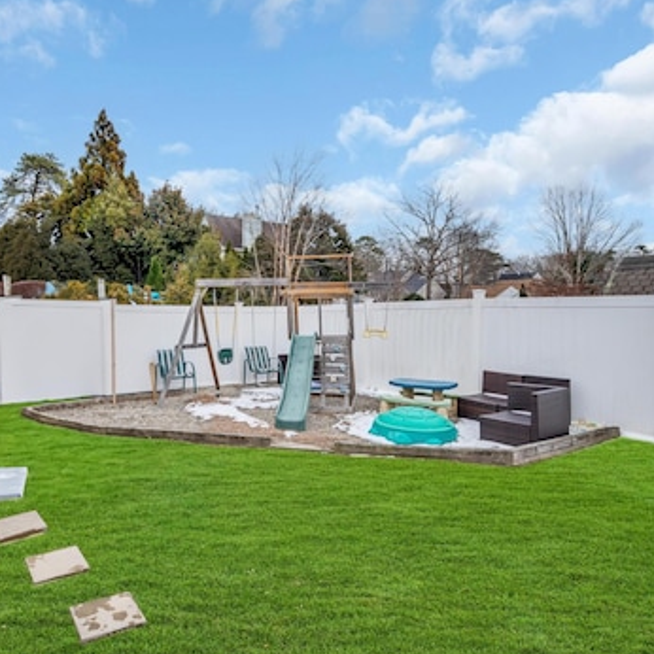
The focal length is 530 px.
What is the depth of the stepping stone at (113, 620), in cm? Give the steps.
Endpoints: (73, 626), (139, 606)
Physical size: about 31.2 cm
Apparent size = sqrt((139 - 73)^2 + (626 - 606)^2) = 69 px
Depth = focal length * physical size / apparent size = 530 * 31.2 / 69 = 239.7 cm
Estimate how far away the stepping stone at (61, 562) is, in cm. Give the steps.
Endpoints: (28, 573), (85, 557)
Physical size: about 32.8 cm
Apparent size = sqrt((85 - 28)^2 + (573 - 557)^2) = 59 px
Depth = focal length * physical size / apparent size = 530 * 32.8 / 59 = 294.6 cm
